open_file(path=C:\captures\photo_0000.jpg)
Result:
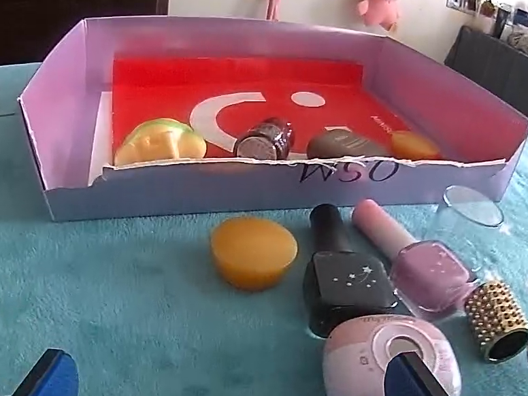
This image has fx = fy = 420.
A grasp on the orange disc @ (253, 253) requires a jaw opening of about 1.4 inches.
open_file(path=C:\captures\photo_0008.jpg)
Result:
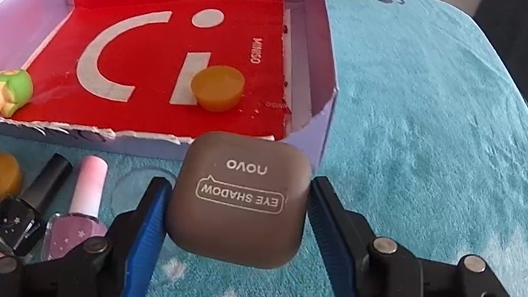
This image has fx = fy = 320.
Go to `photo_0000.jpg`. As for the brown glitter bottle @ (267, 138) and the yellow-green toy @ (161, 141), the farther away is the brown glitter bottle.
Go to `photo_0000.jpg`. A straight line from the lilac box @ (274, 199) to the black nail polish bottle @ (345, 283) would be 2.9 inches long.
